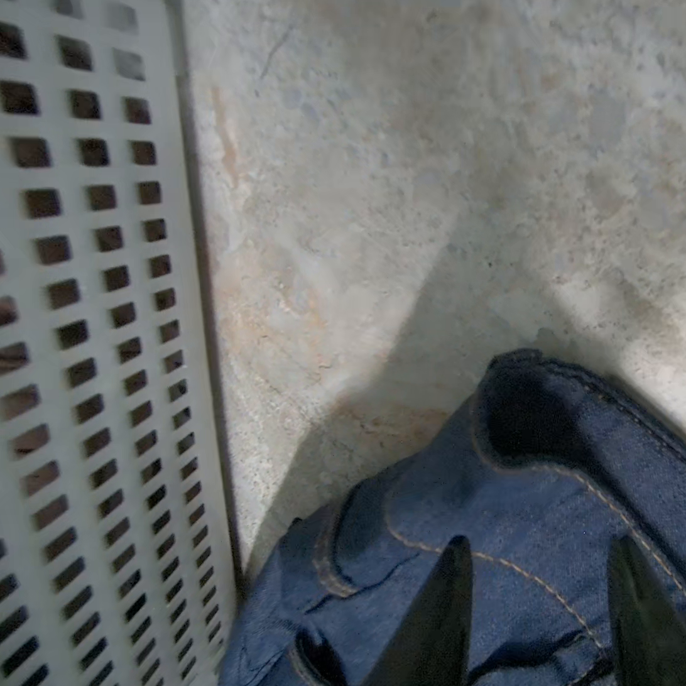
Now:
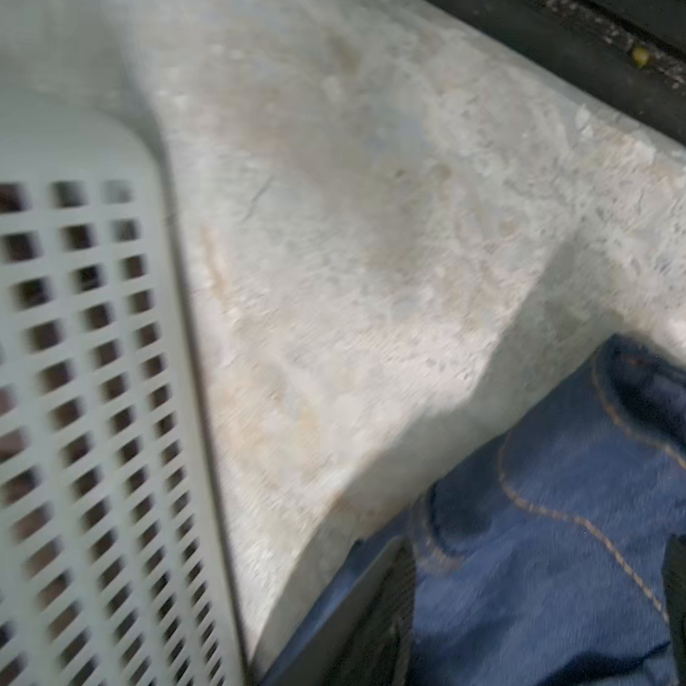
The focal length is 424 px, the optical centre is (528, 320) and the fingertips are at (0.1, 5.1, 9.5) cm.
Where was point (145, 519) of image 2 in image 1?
[143, 426]
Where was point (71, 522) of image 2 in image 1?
[64, 410]
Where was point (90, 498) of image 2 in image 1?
[84, 390]
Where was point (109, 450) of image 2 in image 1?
[107, 342]
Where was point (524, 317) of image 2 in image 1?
[561, 193]
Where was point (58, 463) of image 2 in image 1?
[51, 342]
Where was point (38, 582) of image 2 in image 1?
[26, 465]
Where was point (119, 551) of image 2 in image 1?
[114, 453]
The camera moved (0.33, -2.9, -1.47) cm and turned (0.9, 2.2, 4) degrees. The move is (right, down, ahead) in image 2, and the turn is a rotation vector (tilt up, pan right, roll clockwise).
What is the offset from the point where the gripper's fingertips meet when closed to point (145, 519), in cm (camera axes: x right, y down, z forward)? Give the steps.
Match in image 1: (143, 426)
Lens distortion: small, but non-square pixels can throw off triangulation
Depth ≈ 14.0 cm
Right of the camera ≈ -12.7 cm
Down from the camera ≈ 6.2 cm
From the fingertips = (right, down, depth) - fingertips = (-12.7, 6.2, 14.0) - (0.1, 5.1, 9.5) = (-12.8, 1.1, 4.5) cm
Between the fingers? no
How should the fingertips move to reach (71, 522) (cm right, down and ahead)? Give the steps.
Match in image 1: (64, 410)
Lens distortion: small, but non-square pixels can throw off triangulation
Depth ≈ 11.7 cm
Right of the camera ≈ -12.7 cm
Down from the camera ≈ 5.2 cm
From the fingertips = (right, down, depth) - fingertips = (-12.7, 5.2, 11.7) - (0.1, 5.1, 9.5) = (-12.8, 0.1, 2.2) cm
Between the fingers? no
